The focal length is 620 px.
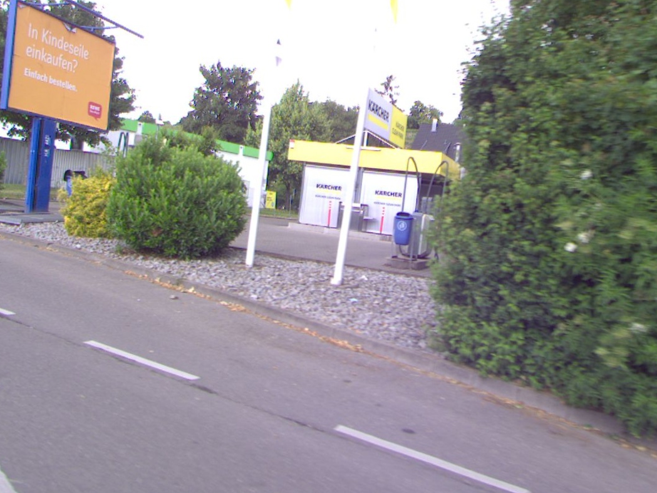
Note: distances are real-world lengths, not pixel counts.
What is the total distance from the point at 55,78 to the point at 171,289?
9.96 m

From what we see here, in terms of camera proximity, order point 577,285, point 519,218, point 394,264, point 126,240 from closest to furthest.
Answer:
point 577,285 < point 519,218 < point 126,240 < point 394,264

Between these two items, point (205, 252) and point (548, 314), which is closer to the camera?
point (548, 314)

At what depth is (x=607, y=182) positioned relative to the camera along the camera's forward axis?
5170 mm

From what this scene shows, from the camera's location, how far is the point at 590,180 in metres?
5.04

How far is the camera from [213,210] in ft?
39.2

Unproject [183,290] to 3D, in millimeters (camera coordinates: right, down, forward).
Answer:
(-2270, 664, 9873)

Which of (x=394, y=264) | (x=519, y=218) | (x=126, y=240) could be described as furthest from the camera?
(x=394, y=264)

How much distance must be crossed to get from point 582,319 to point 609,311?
0.31 meters

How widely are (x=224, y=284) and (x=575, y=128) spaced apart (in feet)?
21.4

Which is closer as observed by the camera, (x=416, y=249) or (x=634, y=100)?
(x=634, y=100)

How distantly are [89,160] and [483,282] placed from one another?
25.8m

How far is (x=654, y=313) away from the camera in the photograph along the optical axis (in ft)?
14.8

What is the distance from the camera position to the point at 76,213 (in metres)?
14.1

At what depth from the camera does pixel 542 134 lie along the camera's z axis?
19.3 ft

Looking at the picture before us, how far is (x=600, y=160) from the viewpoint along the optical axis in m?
5.10

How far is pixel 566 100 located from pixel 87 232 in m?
11.4

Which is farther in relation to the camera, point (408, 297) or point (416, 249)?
point (416, 249)

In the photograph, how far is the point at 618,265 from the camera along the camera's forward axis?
4.66 metres

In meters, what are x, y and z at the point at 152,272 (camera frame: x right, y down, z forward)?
(-3.01, 0.43, 10.81)

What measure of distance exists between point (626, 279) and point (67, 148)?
114 ft

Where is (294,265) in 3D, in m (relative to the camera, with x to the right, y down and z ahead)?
(-0.66, 0.37, 12.45)

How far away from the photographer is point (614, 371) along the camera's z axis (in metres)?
4.65
